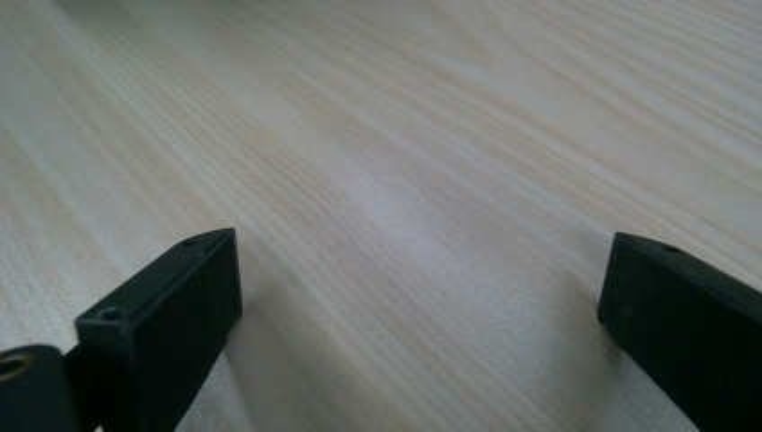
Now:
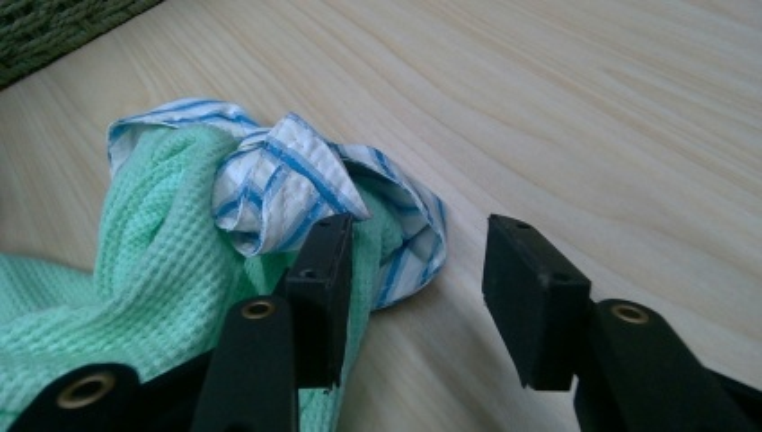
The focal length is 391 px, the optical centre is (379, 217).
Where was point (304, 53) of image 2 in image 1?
out of view
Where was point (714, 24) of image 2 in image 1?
out of view
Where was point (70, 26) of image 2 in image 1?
out of view
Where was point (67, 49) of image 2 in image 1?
out of view
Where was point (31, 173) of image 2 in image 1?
out of view
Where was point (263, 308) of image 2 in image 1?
on the gripper
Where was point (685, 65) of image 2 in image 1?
out of view
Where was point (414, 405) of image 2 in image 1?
out of view
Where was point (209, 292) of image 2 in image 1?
out of view
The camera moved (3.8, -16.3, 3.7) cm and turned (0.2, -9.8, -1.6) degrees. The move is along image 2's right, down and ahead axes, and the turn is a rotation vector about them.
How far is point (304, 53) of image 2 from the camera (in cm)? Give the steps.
In image 1: out of view, so can't triangulate
Estimated depth ≈ 20.5 cm
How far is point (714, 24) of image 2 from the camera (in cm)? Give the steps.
In image 1: out of view, so can't triangulate
Estimated depth ≈ 17.3 cm
